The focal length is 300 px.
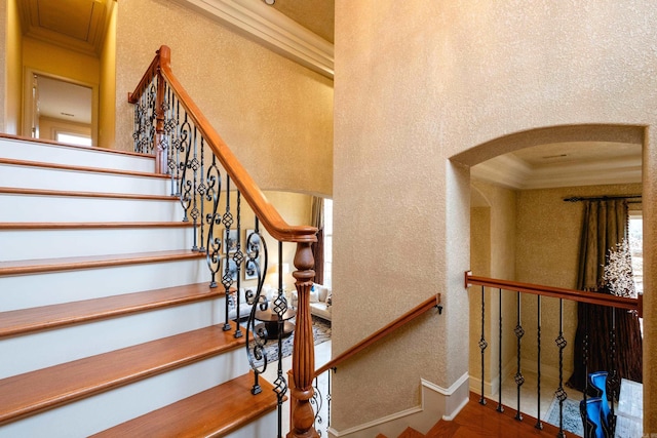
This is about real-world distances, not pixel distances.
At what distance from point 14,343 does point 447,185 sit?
2.39 m

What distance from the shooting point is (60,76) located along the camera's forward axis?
476 cm

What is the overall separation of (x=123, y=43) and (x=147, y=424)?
3721 millimetres

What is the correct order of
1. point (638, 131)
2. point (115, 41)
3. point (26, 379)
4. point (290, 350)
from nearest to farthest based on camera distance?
point (26, 379), point (638, 131), point (115, 41), point (290, 350)

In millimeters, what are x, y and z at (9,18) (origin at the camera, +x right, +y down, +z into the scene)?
(-3275, -2057, 3057)

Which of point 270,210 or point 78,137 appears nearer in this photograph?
point 270,210

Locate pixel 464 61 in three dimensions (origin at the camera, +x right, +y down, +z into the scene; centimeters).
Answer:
(94, -109, 205)

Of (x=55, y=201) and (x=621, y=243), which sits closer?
(x=55, y=201)

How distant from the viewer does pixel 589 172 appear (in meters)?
4.25

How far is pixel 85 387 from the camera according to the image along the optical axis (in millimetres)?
1044

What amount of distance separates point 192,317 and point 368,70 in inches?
96.5

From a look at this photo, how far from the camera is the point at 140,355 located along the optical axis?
1277 millimetres

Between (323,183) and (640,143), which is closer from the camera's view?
(640,143)

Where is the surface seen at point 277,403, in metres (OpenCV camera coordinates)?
(-0.21, 0.77, 1.24)

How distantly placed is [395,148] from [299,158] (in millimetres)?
2308

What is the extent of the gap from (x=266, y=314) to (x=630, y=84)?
5114mm

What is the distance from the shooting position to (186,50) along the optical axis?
3.51m

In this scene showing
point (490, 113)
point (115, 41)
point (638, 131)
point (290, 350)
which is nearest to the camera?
point (638, 131)

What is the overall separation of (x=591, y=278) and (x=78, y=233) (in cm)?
599

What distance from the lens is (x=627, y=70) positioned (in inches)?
58.4

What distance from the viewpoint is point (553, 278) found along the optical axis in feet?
15.7

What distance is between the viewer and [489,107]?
76.3 inches

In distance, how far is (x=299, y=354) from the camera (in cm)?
108
